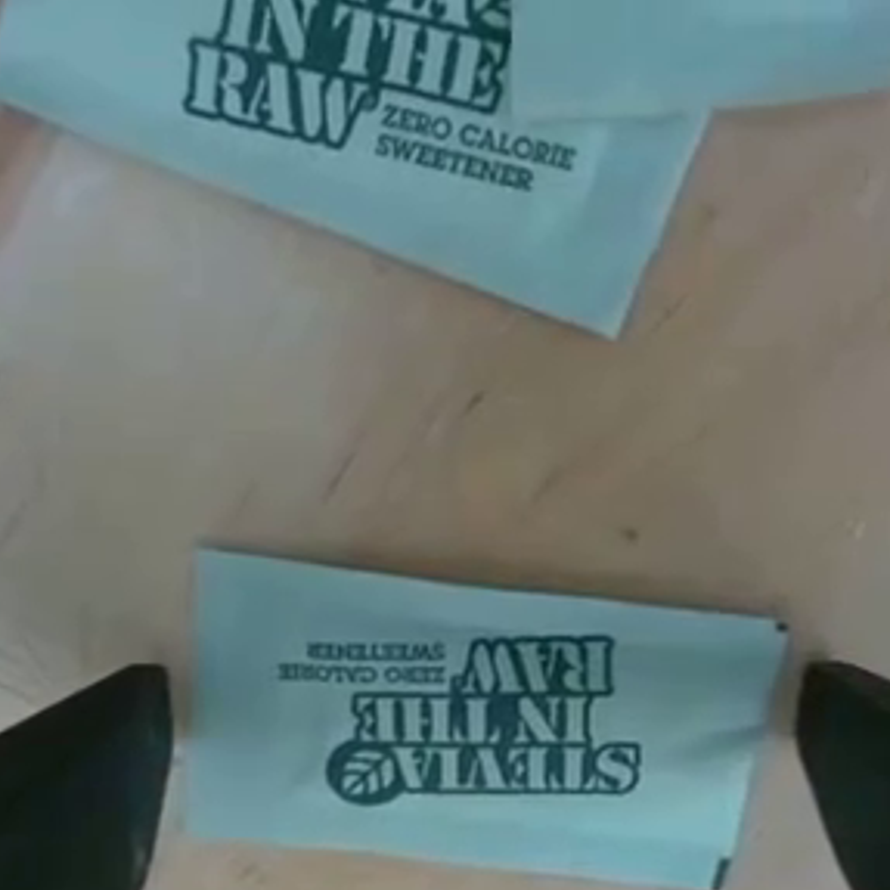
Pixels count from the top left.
So how far away from us is the pale green paper sweetener packet at (445, 724) in this picture? In millimetres, please.
111mm
Guess how far the thin paper-like pale green packet at (314, 100) is from the lens. In millimetres, please.
92mm
What's the overall length of the pale green paper sweetener packet at (445, 724)? In millimetres, please.
62mm
